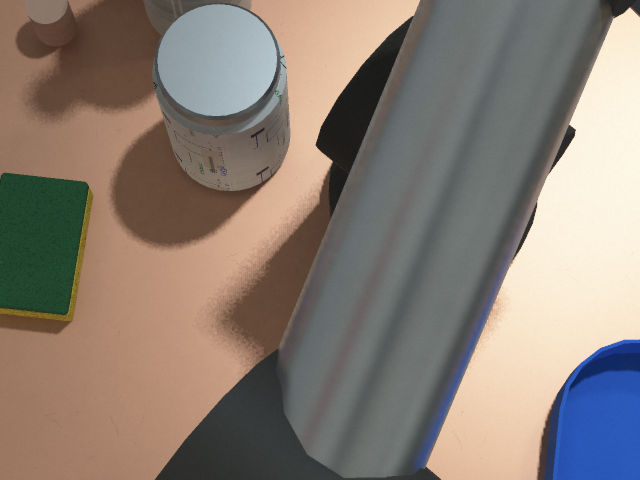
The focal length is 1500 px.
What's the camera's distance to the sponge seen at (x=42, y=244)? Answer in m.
0.986 m
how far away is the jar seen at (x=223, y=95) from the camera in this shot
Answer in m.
0.889 m
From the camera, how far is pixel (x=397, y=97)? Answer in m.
0.642 m
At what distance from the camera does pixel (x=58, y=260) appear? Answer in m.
0.983 m
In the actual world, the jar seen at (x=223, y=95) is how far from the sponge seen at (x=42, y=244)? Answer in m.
0.182 m
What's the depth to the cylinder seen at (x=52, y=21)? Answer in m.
1.012 m
